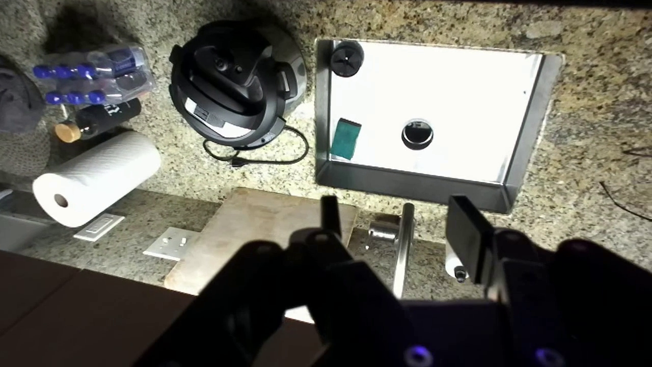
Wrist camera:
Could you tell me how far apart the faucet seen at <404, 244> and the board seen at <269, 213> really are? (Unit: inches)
17.5 inches
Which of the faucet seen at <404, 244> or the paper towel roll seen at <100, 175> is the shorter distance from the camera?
the faucet
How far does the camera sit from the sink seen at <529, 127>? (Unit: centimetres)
93.2 centimetres
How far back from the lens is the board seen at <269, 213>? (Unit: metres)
1.039 metres
